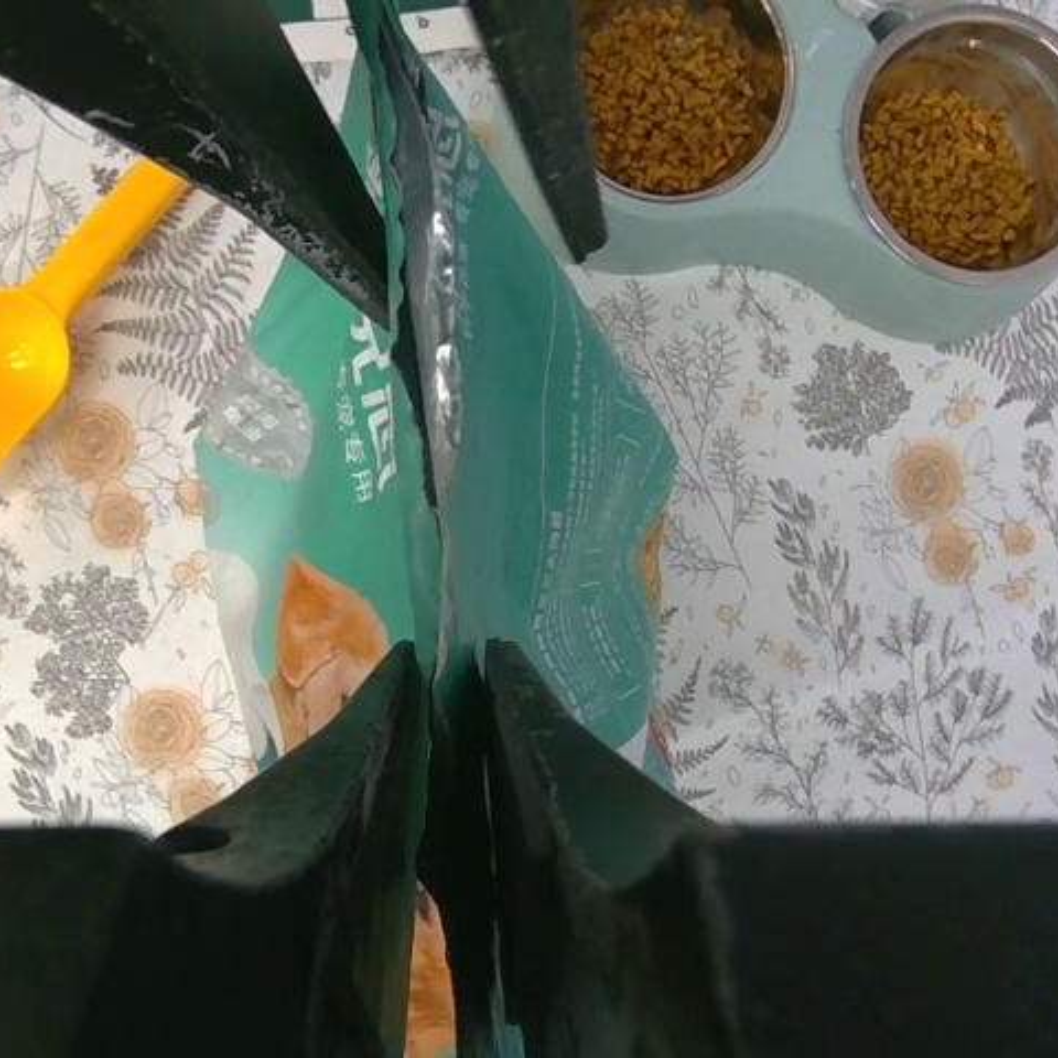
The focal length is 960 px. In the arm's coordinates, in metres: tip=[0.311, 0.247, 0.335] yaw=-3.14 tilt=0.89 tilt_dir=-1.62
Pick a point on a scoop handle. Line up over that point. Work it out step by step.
Scoop handle: pixel (58, 292)
Where the gripper would land: (419, 587)
Offset right in the image ≈ -0.166 m
Offset up in the image ≈ 0.137 m
Image right, in the arm's axes = (cos(yaw), sin(yaw)) = (cos(-3.14), sin(-3.14)) = (-1.000, -0.002)
Image up, in the arm's axes = (-sin(yaw), cos(yaw)) = (0.002, -1.000)
Move = offset right × image right + offset up × image up = -0.166 × (-1.000, -0.002) + 0.137 × (0.002, -1.000) = (0.166, -0.137) m
New position = tip + move = (0.311, 0.247) + (0.166, -0.137) = (0.477, 0.110) m
Length of the move = √(0.166² + (-0.137)²) = 0.215 m
Lined up before the move (within 0.02 m)? 0.215 ≥ 0.02, so no
